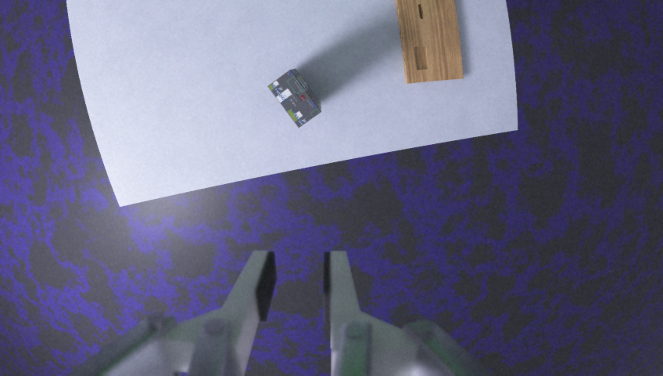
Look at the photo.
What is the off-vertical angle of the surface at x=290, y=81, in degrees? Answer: 90
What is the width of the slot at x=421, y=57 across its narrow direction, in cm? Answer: 2.0
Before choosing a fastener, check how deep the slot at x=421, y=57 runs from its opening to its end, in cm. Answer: 0.5
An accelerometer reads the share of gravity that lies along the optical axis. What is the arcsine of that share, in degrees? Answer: 68
